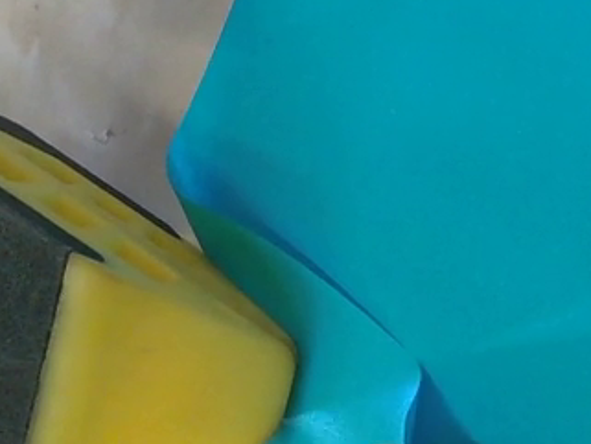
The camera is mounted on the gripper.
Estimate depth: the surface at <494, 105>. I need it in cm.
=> 9.6
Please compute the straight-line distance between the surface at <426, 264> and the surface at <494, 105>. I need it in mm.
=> 24
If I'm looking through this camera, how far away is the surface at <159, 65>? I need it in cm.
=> 15.5
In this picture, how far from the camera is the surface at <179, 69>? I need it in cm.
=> 14.9
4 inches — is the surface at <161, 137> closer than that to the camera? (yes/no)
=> No
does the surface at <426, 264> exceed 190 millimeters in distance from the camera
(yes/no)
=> No
